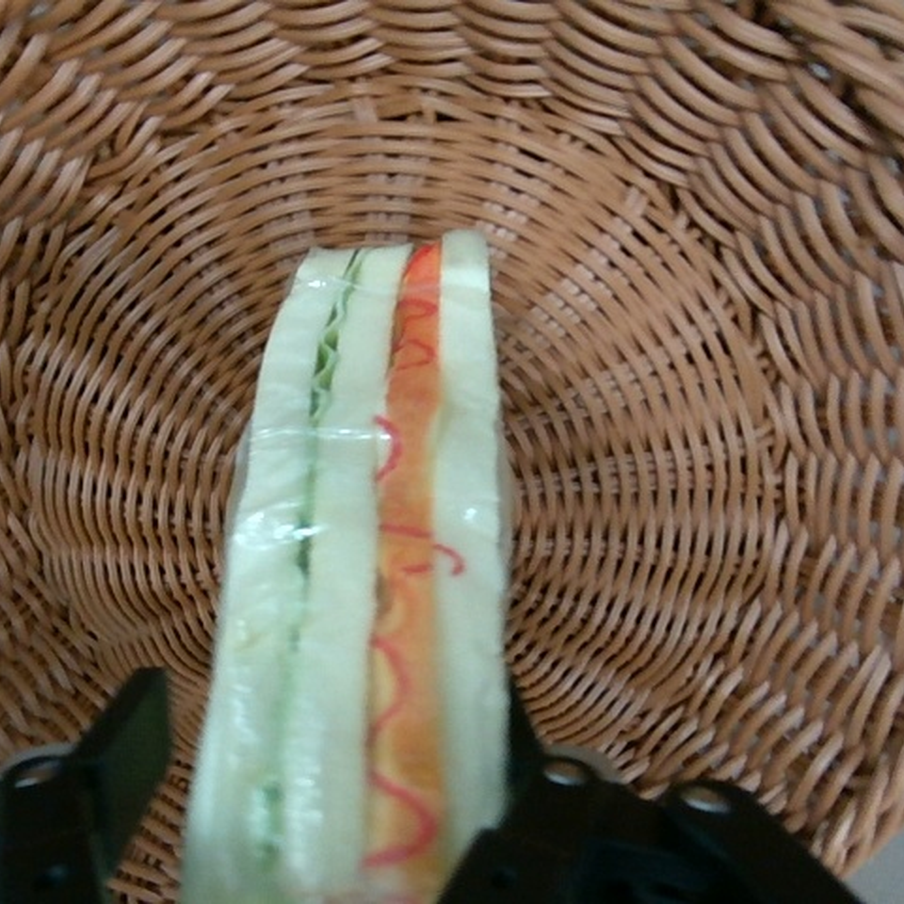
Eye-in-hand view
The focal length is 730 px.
From the camera's view, the basket at (57, 377) is located, with respect to the hand, on the left.
toward the basket at (57, 377), the camera-relative depth direction for the sandwich: farther
Left/right direction to push the basket at (57, 377) to the sandwich: right.
The sandwich is the target; the vertical direction the basket at (57, 377) needs to travel in the image is down.
